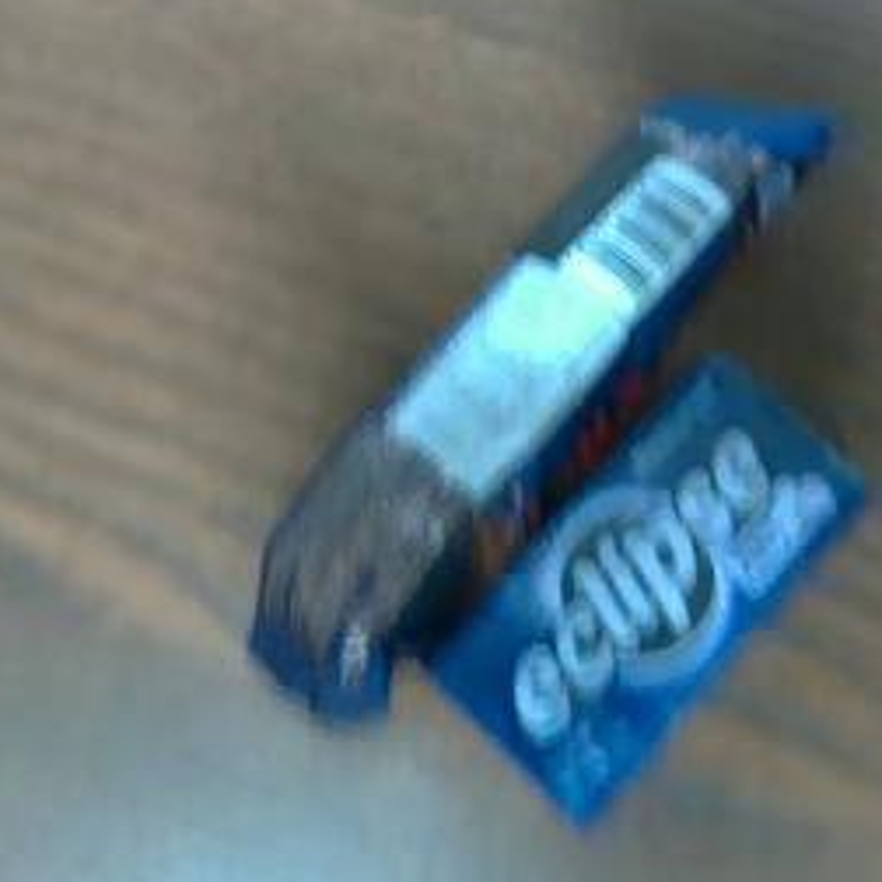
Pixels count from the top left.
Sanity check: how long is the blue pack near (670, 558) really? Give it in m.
0.075 m
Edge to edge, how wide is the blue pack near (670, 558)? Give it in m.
0.036 m
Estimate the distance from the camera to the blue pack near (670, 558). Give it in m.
0.192 m
